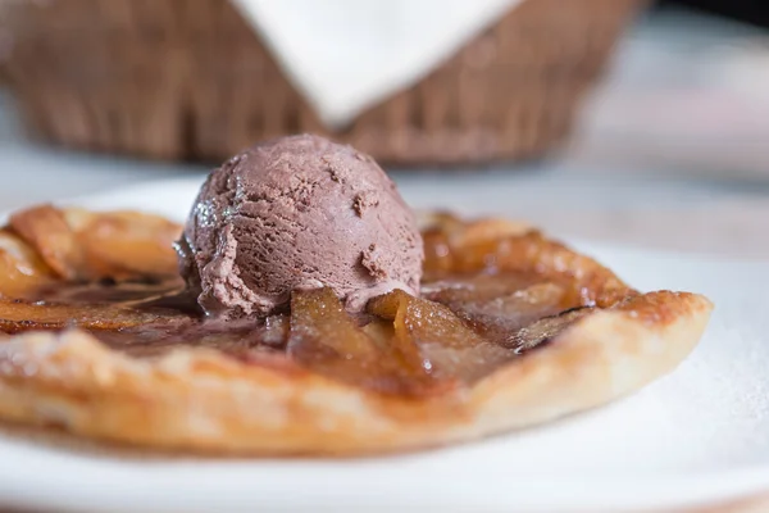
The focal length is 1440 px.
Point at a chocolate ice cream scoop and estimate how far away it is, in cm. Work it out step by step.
Location: (297, 230)
Edges: (180, 240), (413, 219)
Size in the image = √((413 − 180)² + (240 − 219)²) = 234 px
Real size ≈ 4.9 cm
Depth = focal length × real size ÷ size in the image = 1440 × 4.9 ÷ 234 = 30.2 cm
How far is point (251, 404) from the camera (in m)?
0.24
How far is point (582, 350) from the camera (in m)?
0.26
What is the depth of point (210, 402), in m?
0.24
